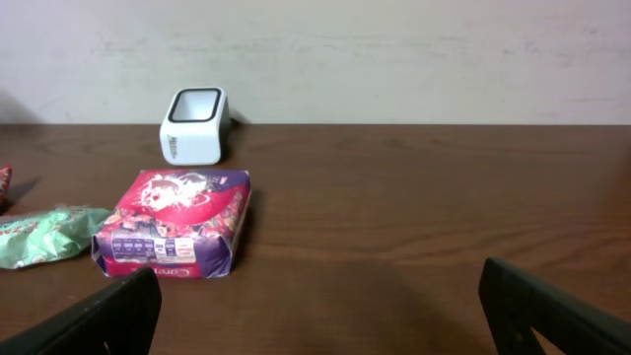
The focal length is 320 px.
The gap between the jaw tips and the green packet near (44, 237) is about 13.1in.
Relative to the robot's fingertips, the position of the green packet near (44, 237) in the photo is higher.
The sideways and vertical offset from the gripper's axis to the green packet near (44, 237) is 10.2in to the left and 4.3in down.
